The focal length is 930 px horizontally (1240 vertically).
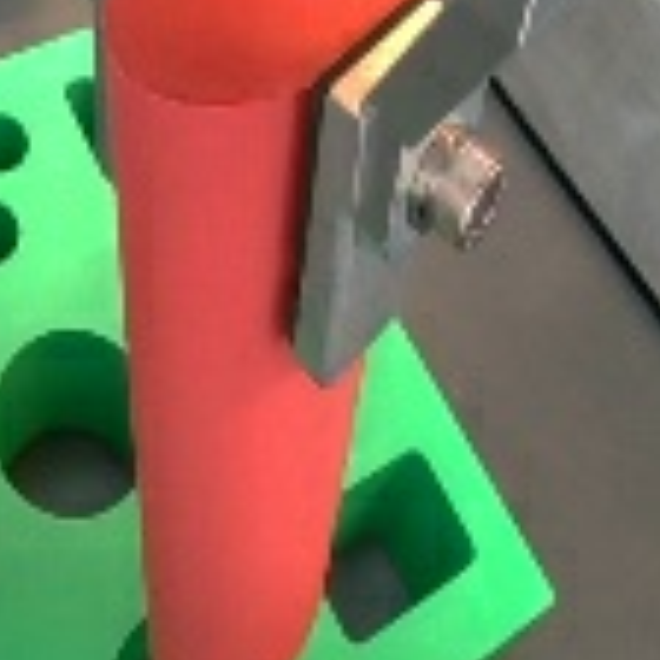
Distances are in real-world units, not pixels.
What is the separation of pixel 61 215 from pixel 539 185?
0.239 metres

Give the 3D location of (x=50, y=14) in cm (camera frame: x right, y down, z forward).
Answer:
(-13.2, -11.2, 42.9)

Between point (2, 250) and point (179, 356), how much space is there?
0.205 m

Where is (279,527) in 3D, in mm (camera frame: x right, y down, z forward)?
(-10, 29, 178)

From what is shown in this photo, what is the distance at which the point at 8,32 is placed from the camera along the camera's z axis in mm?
418

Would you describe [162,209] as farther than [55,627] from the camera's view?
No

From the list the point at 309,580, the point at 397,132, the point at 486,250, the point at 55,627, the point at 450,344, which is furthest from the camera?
the point at 486,250

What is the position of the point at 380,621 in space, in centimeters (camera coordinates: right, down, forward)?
(1.8, 8.0, 33.8)

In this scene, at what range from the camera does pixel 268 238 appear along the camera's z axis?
0.135m

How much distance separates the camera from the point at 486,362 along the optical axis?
40.5 cm

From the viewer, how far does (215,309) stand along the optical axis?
14.1 centimetres

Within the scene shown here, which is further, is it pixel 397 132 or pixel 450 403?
pixel 450 403

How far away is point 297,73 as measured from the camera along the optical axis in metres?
0.124

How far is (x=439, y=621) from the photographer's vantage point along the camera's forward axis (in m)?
0.291

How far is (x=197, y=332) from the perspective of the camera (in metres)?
0.144

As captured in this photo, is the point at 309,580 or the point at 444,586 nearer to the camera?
the point at 309,580

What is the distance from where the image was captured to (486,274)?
0.427 metres

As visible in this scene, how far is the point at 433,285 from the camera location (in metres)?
0.417

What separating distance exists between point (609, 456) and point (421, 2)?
0.970 feet

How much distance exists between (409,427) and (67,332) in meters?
0.118

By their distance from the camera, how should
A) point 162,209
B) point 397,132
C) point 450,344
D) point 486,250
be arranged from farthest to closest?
point 486,250 → point 450,344 → point 162,209 → point 397,132

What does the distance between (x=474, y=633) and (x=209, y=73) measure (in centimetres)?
20.5

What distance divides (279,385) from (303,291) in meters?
0.021
